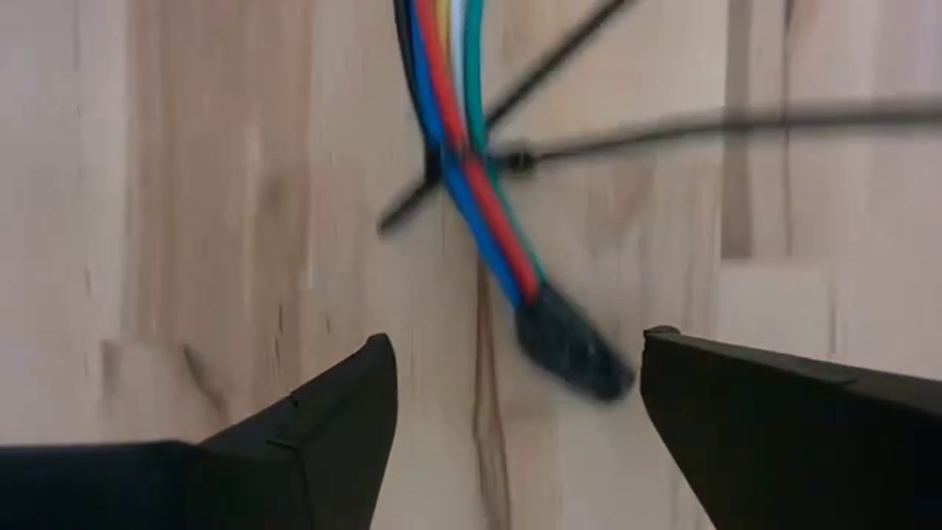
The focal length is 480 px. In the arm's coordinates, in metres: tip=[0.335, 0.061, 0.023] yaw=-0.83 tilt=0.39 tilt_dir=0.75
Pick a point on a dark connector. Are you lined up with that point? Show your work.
Dark connector: pixel (567, 342)
Going straight down, the gripper lands at: (509, 334)
Gap right in the picture ≈ 0.016 m
Gap up in the picture ≈ -0.002 m
Picture right, in the arm's axes = (cos(yaw), sin(yaw)) = (cos(-0.83), sin(-0.83)) = (0.675, -0.738)
Picture up, in the arm's axes = (-sin(yaw), cos(yaw)) = (0.738, 0.675)
Move = gap right × picture right + gap up × picture up = 0.016 × (0.675, -0.738) + (-0.002) × (0.738, 0.675) = (0.009, -0.013) m
Goal = tip + move = (0.335, 0.061) + (0.009, -0.013) = (0.344, 0.048) m
Distance to move = √(0.009² + (-0.013)²) = 0.016 m
Lined up (within 0.02 m)? 0.016 < 0.02, so yes
